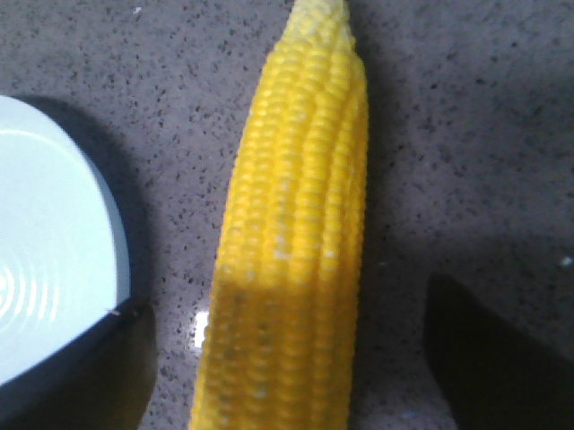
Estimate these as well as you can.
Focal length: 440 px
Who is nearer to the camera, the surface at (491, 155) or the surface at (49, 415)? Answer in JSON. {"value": "surface at (49, 415)"}
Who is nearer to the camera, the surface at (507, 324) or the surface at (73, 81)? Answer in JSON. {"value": "surface at (507, 324)"}
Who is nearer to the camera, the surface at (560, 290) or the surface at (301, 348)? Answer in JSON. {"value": "surface at (301, 348)"}
